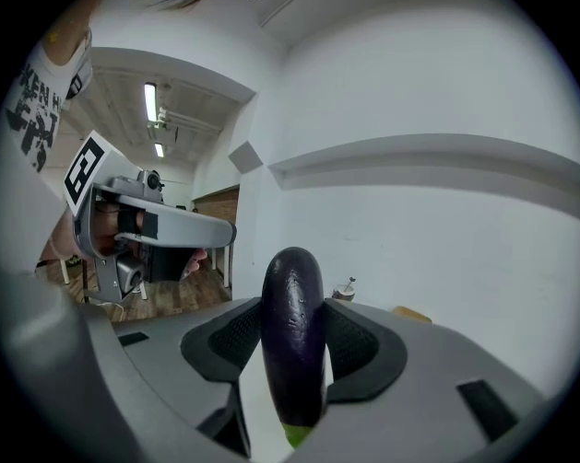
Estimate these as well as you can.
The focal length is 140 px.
Q: pixel (x=236, y=185) vs pixel (x=422, y=219), which is further away
A: Pixel (x=236, y=185) sits farther back.
Q: the eggplant @ (x=293, y=337) vs pixel (x=253, y=152), which is further away
A: Pixel (x=253, y=152) sits farther back.
Q: pixel (x=193, y=159) vs pixel (x=341, y=111), which is further away
A: Pixel (x=193, y=159) sits farther back.
Q: pixel (x=294, y=328) vs pixel (x=320, y=215), which is further away
A: Pixel (x=320, y=215) sits farther back.
Q: What is the true 3D distance from the eggplant @ (x=293, y=337) to pixel (x=320, y=215)?
A: ~0.834 m
Q: Work out how far pixel (x=253, y=152) is from pixel (x=236, y=185).
A: It comes to 0.768 m.
